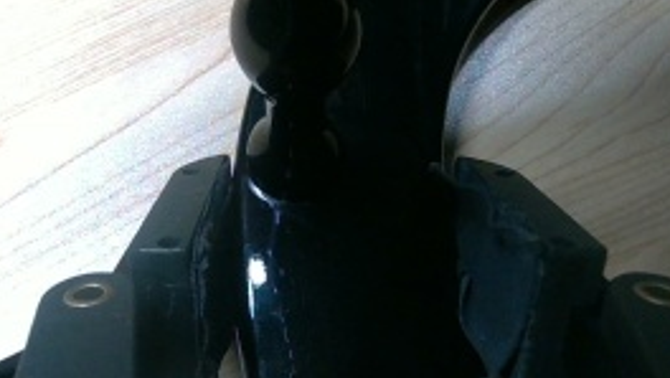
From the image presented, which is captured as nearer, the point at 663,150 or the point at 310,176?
the point at 310,176

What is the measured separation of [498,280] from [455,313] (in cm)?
1.4

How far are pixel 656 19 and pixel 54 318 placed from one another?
0.157 metres

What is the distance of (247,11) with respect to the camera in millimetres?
74

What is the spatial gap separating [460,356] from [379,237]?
24 millimetres

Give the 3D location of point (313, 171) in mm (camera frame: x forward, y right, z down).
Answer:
(92, -4, -3)

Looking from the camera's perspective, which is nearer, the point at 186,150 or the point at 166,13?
the point at 186,150

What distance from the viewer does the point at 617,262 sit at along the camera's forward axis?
11.3cm

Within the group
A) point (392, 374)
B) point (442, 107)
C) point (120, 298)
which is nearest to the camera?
point (120, 298)

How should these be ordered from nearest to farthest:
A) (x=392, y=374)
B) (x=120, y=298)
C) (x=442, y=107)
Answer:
(x=120, y=298) < (x=392, y=374) < (x=442, y=107)

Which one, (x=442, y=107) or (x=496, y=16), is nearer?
(x=442, y=107)

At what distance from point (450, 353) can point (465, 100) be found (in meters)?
0.059

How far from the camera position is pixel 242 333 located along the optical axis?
8.9 cm

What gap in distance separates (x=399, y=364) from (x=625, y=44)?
0.349 feet

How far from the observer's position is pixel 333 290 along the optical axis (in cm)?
9.1

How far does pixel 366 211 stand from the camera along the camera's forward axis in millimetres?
98

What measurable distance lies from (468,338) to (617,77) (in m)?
0.085

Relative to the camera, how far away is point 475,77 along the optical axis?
0.130 meters

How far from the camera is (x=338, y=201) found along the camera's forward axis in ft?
0.319

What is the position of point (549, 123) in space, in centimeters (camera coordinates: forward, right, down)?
(12.8, 4.9, -1.5)

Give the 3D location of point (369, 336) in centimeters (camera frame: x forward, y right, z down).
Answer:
(8.9, 0.5, 2.4)

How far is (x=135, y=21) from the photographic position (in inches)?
5.68

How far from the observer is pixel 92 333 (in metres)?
0.062
